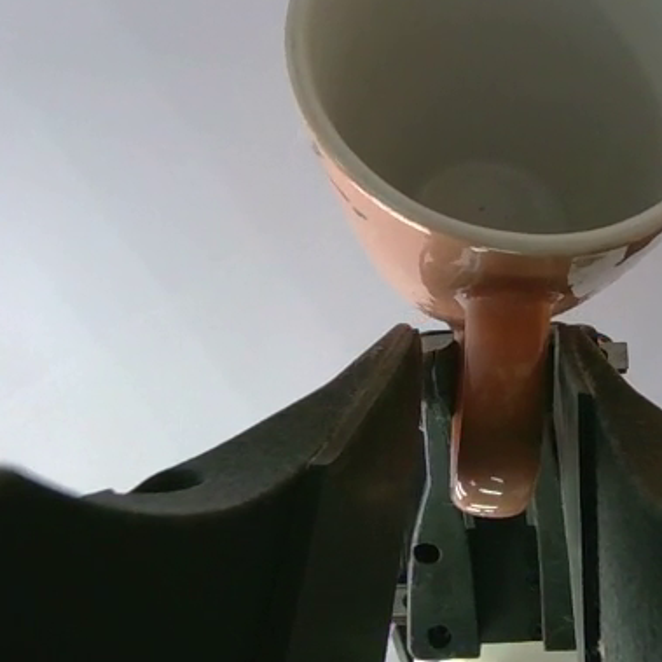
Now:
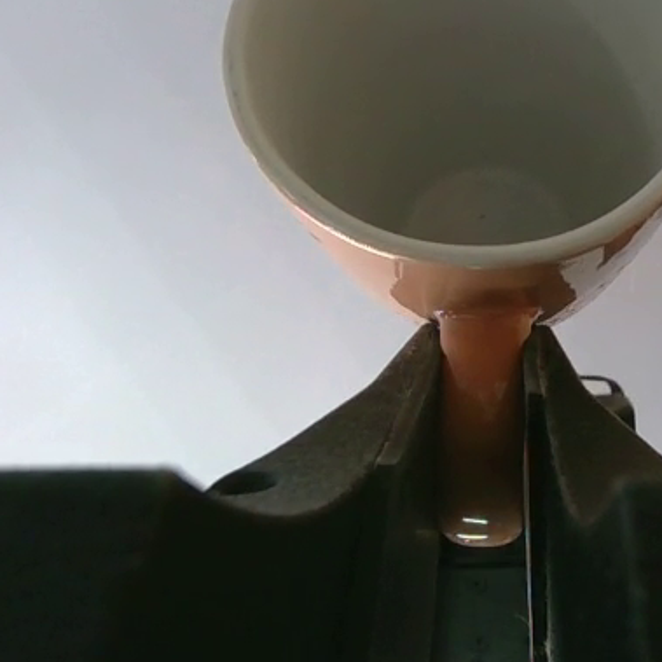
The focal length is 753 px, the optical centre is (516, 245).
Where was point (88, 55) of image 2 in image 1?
[64, 33]
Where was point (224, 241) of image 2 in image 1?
[203, 223]
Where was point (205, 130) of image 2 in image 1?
[184, 110]
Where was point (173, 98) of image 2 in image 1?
[152, 78]
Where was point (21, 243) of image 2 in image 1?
out of view
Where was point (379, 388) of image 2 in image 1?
on the gripper
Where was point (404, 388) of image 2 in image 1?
on the gripper
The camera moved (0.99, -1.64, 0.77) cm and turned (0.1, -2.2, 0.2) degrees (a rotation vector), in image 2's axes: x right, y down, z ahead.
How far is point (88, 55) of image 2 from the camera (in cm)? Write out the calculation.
In image 1: (64, 33)
Lens distortion: small
With the camera's turn undone = (64, 33) rotated by (-0.1, 2.2, -0.2) degrees = (102, 41)
Disparity in x = 102 − 88 = 14 px
Pixels from centre = 102 − 516 = -414 px
Depth = (focal length × move right − pixels from centre × move ahead) / disparity = (753 × 0.99 − (-414) × 0.77) / 14 = (745.47 − (-318.78)) / 14 = 1064.25 / 14 = 76.0 cm
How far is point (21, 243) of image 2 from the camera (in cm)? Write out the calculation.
In image 1: out of view, so can't triangulate
Depth ≈ 77.3 cm
